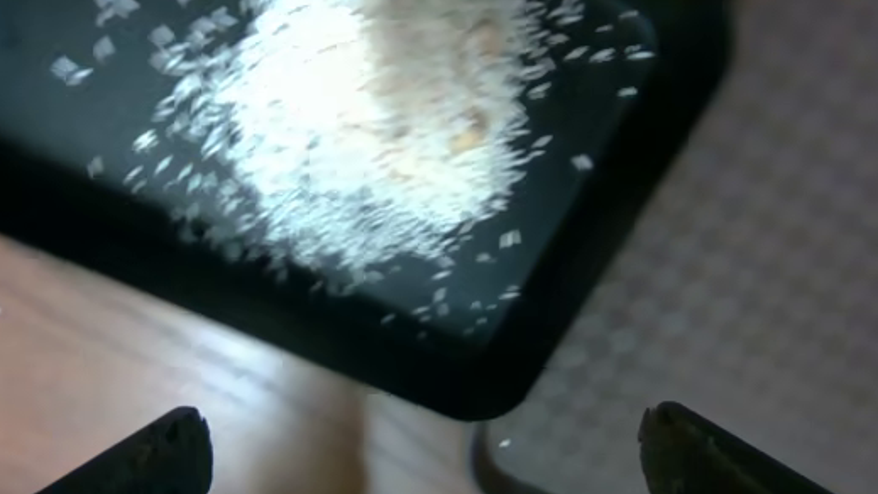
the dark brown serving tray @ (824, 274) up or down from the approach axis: Down.
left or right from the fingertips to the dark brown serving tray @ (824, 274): Right.
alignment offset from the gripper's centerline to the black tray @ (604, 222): Right 75 millimetres, down 21 millimetres.
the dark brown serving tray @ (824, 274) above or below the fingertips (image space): Above.
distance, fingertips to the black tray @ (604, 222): 156 millimetres.
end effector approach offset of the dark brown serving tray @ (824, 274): 155 millimetres.
